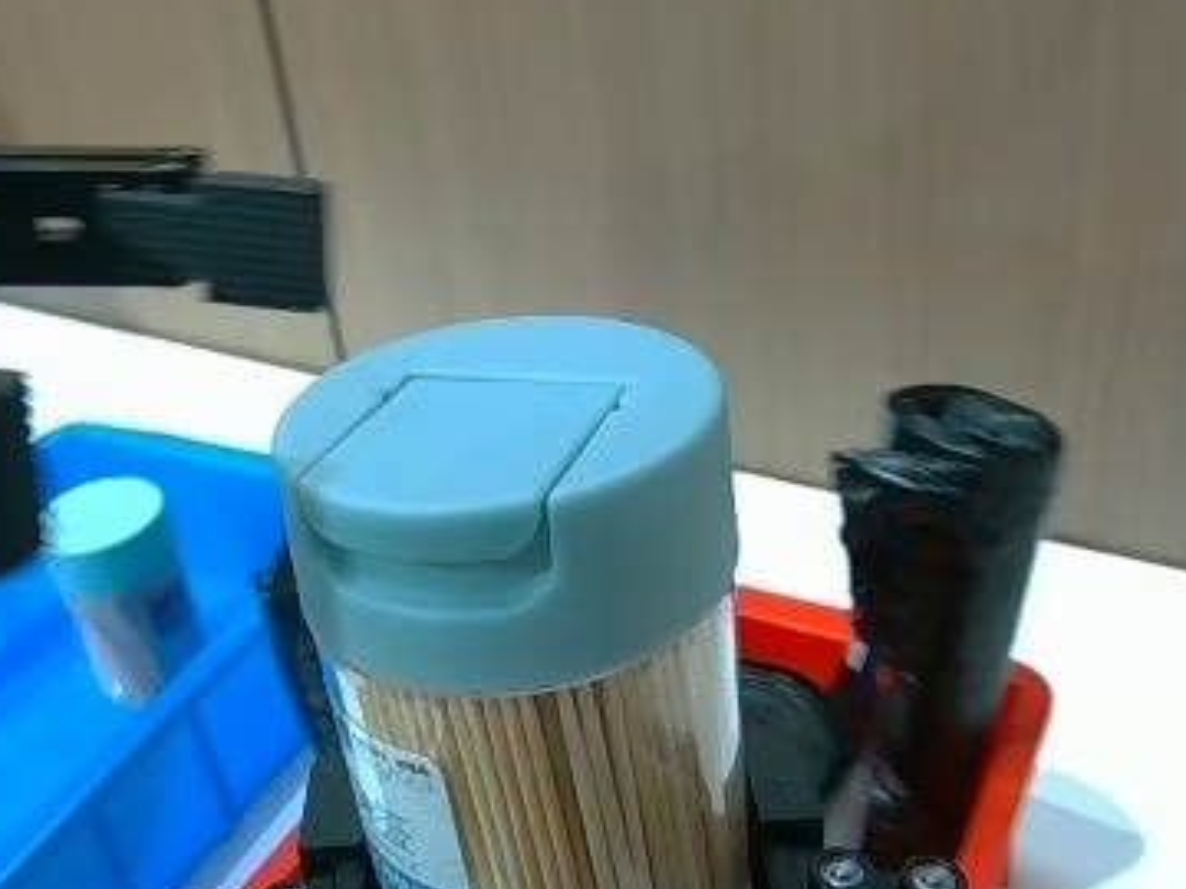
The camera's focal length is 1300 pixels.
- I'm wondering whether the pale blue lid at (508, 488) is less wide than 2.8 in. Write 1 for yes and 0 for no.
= 1
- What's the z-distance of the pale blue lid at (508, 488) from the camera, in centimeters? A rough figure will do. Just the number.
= 11
